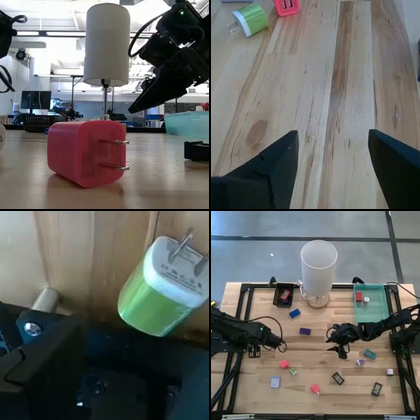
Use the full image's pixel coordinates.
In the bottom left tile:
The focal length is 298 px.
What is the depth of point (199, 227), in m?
0.129
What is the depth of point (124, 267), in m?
0.153
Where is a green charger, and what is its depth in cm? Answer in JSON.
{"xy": [164, 288], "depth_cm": 11.7}
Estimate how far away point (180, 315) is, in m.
0.124
